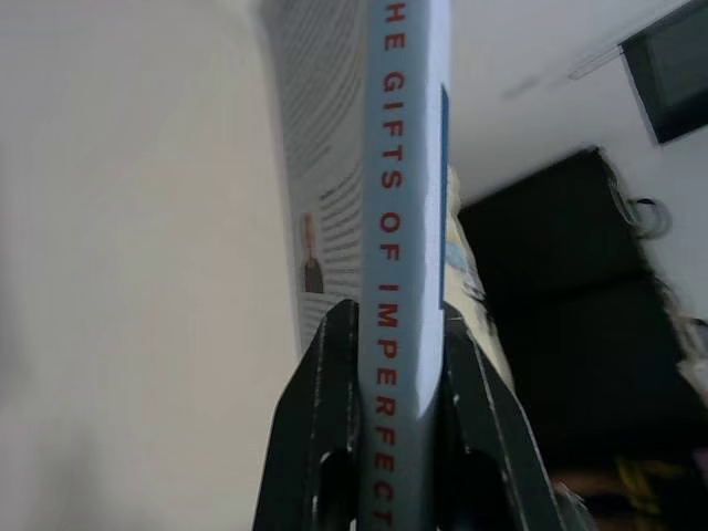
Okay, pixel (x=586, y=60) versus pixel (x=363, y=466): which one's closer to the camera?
pixel (x=363, y=466)
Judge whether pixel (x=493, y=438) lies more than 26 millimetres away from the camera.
Yep.
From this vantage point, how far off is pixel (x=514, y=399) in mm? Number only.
68
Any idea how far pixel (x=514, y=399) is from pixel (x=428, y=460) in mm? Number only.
16
